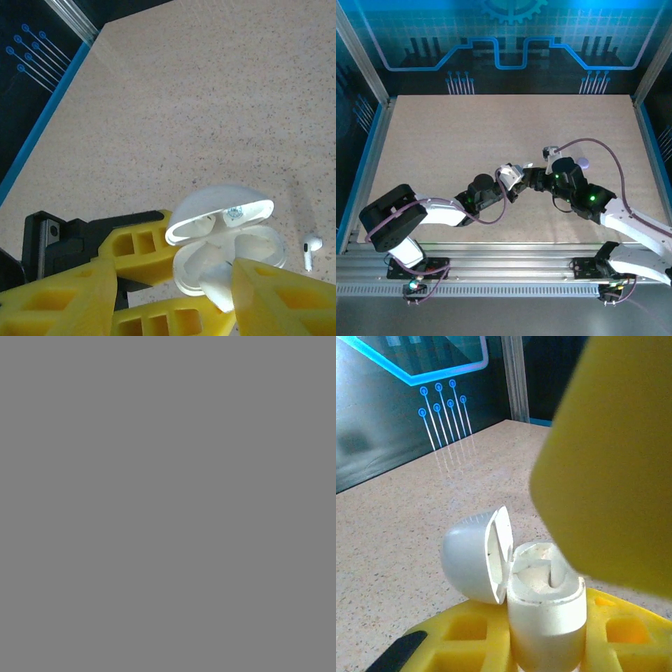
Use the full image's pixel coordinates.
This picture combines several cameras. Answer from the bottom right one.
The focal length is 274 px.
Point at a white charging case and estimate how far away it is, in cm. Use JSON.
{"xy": [545, 608], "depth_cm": 6.0}
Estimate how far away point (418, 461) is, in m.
0.57
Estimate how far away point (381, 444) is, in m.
0.52
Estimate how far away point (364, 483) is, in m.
0.51
